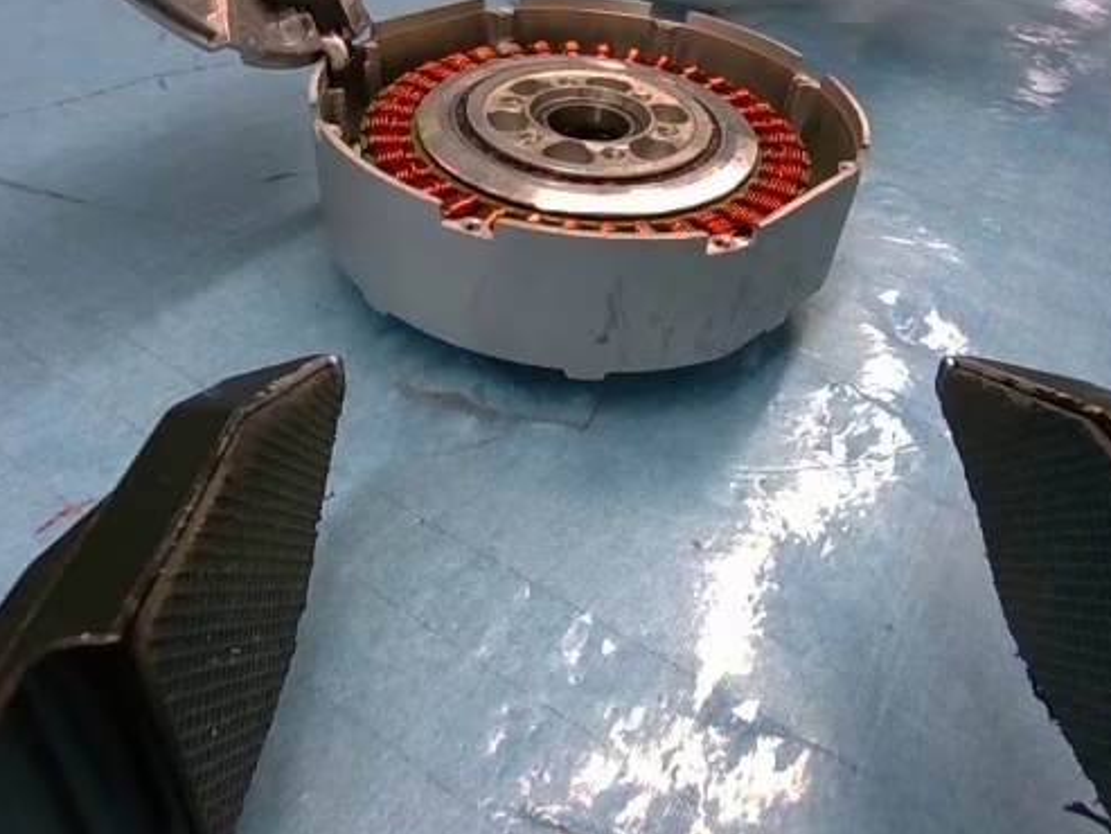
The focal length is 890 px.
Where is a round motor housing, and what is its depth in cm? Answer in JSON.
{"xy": [555, 203], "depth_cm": 13.2}
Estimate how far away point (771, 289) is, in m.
0.133
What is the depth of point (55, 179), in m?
0.171
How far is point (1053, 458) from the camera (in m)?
0.083
